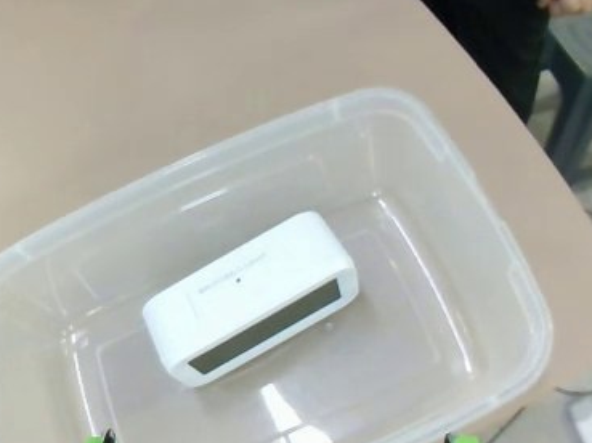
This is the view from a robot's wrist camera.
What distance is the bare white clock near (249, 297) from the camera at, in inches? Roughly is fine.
14 in.
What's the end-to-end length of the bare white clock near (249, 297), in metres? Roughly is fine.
0.13 m or so.
